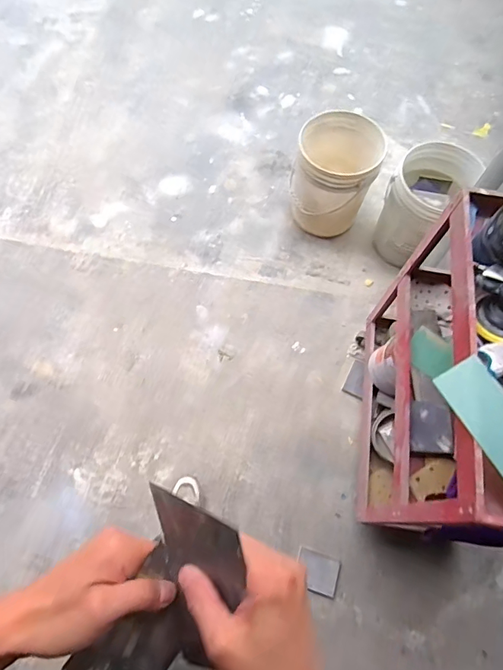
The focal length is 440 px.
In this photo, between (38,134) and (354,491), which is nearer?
(354,491)

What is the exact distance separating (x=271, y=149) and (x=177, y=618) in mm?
1839

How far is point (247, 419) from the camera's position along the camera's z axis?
1432 millimetres

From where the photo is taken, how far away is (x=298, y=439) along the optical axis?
4.656 ft

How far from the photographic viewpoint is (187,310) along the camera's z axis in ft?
5.143

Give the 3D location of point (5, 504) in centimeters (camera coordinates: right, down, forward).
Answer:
(-74.2, 51.0, 130.9)

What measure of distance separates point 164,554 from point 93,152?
1.887 meters

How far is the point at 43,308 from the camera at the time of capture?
62.16 inches

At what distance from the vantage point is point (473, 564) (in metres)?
1.251

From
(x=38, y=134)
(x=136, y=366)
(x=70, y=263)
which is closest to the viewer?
(x=136, y=366)

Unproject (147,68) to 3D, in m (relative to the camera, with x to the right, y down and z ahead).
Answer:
(-0.478, -1.231, 2.009)

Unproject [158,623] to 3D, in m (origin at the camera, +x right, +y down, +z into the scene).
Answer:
(-0.069, 0.215, 0.325)

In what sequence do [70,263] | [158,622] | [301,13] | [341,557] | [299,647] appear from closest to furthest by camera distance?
[299,647] → [158,622] → [341,557] → [70,263] → [301,13]

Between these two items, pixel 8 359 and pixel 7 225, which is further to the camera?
pixel 7 225

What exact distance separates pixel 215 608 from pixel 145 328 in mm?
1326

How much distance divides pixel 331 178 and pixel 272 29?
1.215 meters

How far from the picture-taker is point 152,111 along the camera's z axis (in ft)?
6.300

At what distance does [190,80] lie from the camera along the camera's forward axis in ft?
6.500

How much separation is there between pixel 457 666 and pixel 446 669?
3.2 centimetres

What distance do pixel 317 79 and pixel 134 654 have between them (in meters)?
2.224

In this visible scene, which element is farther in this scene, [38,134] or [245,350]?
[38,134]

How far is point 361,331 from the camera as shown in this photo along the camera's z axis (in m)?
1.485

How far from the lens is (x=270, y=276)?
164.3 cm
